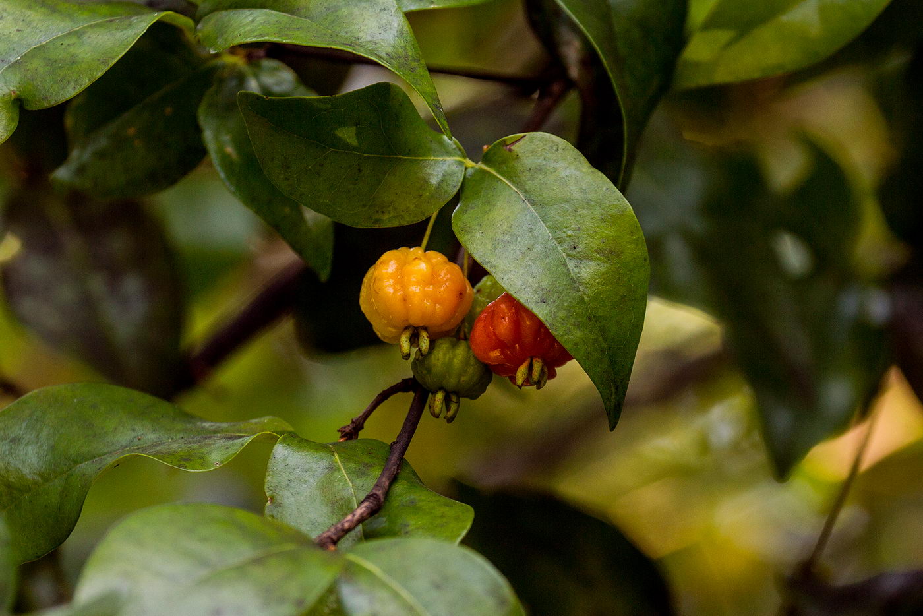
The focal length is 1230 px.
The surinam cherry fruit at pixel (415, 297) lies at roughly 217 millimetres from the camera.
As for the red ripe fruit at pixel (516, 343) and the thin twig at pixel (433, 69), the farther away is the thin twig.
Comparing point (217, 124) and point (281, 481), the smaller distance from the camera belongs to point (281, 481).
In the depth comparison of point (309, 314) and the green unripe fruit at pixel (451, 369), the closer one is the green unripe fruit at pixel (451, 369).
